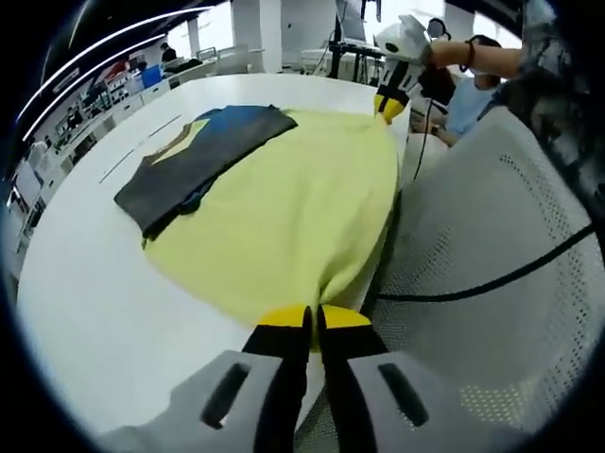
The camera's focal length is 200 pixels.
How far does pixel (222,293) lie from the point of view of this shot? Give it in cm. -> 15.0 cm.
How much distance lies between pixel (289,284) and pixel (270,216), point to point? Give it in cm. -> 7.4 cm.
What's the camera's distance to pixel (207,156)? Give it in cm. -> 25.6 cm.
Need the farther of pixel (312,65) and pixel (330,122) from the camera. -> Pixel (312,65).
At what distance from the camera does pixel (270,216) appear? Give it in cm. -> 19.2 cm.
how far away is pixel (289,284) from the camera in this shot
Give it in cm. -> 14.6 cm.
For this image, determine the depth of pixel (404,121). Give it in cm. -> 37.1 cm.
